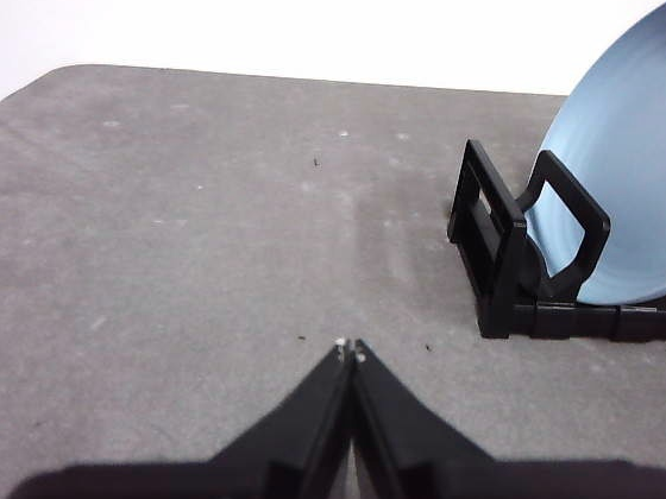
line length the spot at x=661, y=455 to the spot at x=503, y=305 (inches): 4.1
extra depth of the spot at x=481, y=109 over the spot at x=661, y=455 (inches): 16.9
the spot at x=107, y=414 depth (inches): 10.1
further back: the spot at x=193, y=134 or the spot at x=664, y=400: spot at x=193, y=134
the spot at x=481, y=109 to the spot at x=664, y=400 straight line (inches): 18.8
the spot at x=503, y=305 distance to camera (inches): 12.1
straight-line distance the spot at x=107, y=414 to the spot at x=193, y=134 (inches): 13.8
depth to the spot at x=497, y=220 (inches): 12.2
